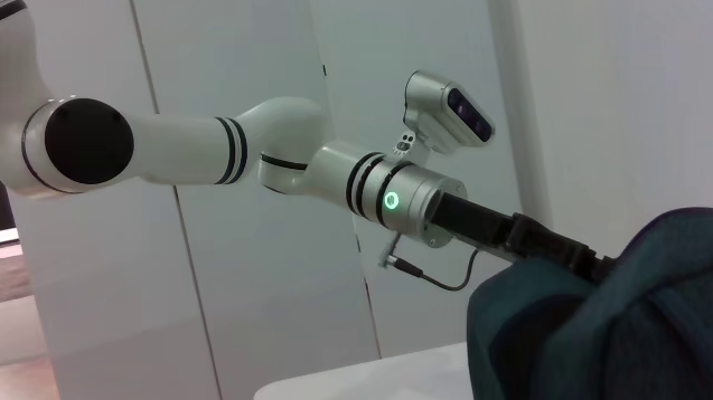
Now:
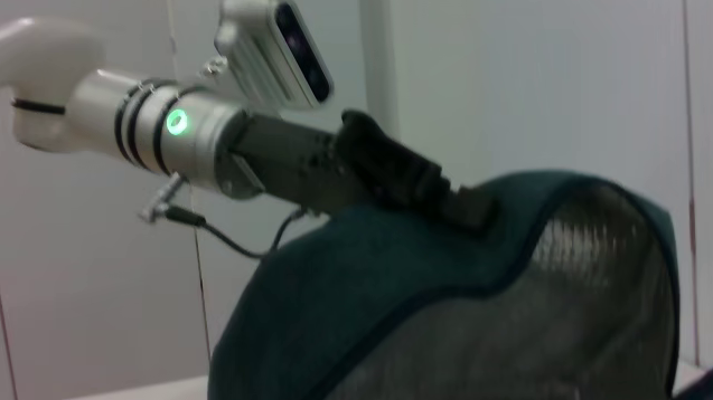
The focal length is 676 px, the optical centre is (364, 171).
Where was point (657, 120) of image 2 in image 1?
out of view
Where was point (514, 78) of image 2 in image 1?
[652, 73]
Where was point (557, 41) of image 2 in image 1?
[691, 39]
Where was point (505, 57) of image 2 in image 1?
[642, 54]
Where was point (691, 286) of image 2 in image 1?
out of view
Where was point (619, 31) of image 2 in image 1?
out of view
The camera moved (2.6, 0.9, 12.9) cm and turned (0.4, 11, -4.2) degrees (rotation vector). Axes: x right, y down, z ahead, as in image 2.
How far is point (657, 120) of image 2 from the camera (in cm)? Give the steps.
In image 1: out of view, so can't triangulate
Estimated depth ~ 54.4 cm
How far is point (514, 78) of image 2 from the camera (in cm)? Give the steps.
In image 1: (652, 73)
Lens distortion: small
With the camera's turn undone = (652, 73) rotated by (-0.4, -11, 4.2) degrees = (514, 99)
Shift in y = 99 - 78 = 21 px
Pixels from centre = 99 - 171 = -72 px
Depth = (focal length * move down - pixels from centre * move ahead) / shift = (676 * 0.9 - (-72) * 12.9) / 21 = (608.4 - (-928.8)) / 21 = 1537.2 / 21 = 73.2 cm
